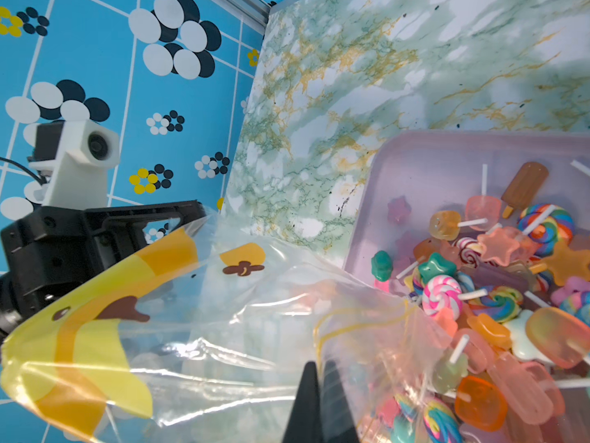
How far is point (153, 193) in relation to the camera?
21.67 inches

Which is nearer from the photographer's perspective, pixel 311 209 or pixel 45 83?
pixel 311 209

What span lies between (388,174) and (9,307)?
307mm

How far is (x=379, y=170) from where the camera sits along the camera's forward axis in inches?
10.14

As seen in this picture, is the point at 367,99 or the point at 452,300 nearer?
the point at 452,300

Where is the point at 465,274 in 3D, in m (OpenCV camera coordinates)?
(0.111, 0.032, 0.172)

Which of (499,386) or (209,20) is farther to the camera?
(209,20)

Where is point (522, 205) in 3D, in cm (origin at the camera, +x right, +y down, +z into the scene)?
(14.4, -0.9, 16.6)

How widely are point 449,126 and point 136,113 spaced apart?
19.96 inches

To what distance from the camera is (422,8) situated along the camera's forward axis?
251 millimetres

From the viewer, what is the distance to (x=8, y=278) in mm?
215

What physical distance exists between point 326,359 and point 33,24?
57.7 cm

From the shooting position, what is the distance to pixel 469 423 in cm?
13.5

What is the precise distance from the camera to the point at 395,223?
23.6 centimetres

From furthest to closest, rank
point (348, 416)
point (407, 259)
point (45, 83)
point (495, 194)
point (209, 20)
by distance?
point (209, 20), point (45, 83), point (407, 259), point (495, 194), point (348, 416)

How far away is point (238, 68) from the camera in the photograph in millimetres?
575

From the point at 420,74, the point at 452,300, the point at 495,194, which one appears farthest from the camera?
the point at 420,74

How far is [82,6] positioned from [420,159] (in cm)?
53.5

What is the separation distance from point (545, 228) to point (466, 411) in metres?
0.106

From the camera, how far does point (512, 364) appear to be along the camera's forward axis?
129 mm

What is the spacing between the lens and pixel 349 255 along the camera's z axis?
264 mm

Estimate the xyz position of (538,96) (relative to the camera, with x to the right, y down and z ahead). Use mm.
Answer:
(162, -78, 173)

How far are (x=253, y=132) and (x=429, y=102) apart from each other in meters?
0.307
